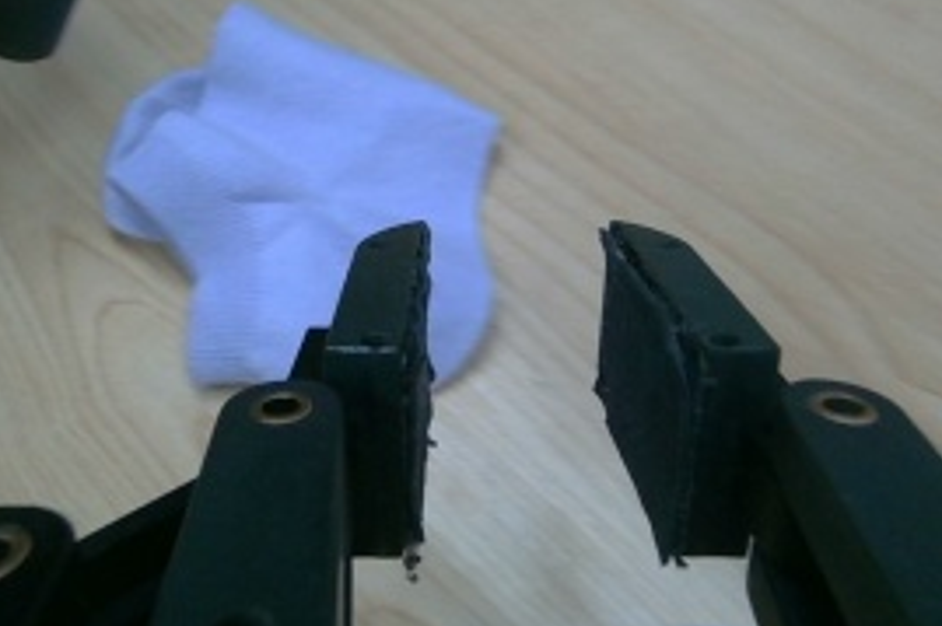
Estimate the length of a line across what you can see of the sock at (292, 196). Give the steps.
Real span ≈ 9.1 cm
Edge pixels: (105, 189), (476, 204)
Span in pixels = √((476 − 105)² + (204 − 189)²) = 371 px
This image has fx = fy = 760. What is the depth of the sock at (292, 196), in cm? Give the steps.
Depth = focal length × real span ÷ span in pixels = 760 × 9.1 ÷ 371 = 18.6 cm
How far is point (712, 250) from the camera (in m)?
0.191
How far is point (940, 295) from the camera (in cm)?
18.1
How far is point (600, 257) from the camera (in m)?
0.191
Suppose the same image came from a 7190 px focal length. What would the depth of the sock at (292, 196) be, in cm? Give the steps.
Depth = focal length × real span ÷ span in pixels = 7190 × 9.1 ÷ 371 = 176.4 cm
